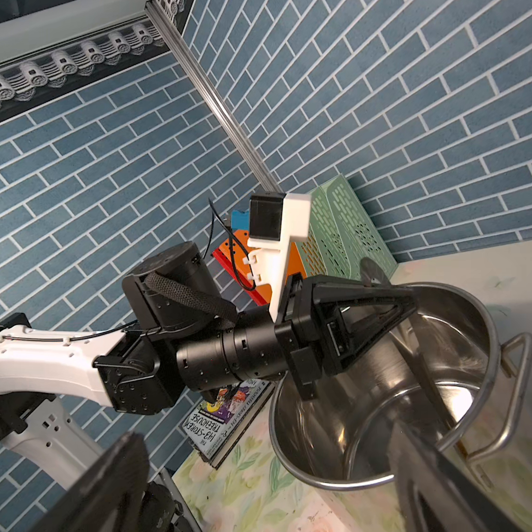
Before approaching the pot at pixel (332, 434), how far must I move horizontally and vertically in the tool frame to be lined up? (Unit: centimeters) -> 9.9 centimeters to the right and 31.6 centimeters down.
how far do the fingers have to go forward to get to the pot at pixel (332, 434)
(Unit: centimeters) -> 23.6 centimeters.
